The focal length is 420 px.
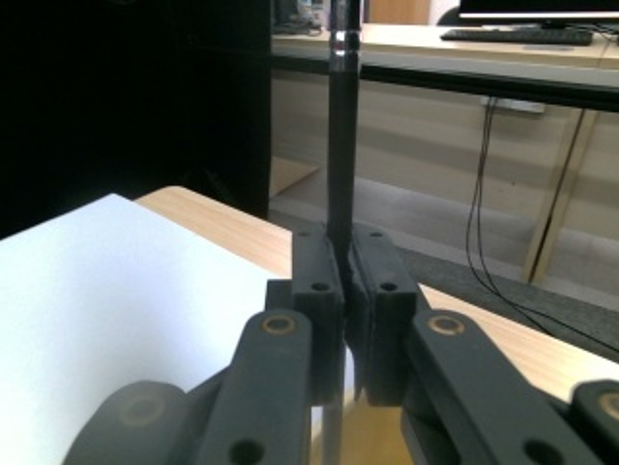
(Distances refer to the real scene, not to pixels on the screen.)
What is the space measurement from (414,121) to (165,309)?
1186mm

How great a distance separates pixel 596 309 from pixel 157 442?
1.622 meters

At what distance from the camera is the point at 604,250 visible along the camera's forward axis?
50.92 inches

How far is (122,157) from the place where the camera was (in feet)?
3.455

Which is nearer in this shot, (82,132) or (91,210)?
(91,210)

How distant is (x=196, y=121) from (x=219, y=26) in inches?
10.70

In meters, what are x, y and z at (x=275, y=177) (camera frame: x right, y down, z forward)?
(-0.158, -0.257, 1.954)

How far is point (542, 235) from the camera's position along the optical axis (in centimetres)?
132.7

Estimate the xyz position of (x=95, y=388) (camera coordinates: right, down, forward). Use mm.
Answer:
(-166, 121, 321)

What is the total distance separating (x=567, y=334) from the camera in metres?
1.275

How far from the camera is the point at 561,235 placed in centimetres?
134.5

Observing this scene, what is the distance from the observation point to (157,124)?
1122 mm

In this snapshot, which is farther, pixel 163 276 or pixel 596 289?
pixel 596 289

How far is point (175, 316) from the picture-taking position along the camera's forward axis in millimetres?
388

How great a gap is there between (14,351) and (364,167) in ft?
4.456

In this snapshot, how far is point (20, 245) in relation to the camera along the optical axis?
0.500 metres

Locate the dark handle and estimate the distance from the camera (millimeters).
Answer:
(345, 126), 91 millimeters

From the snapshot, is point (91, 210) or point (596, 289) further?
point (596, 289)
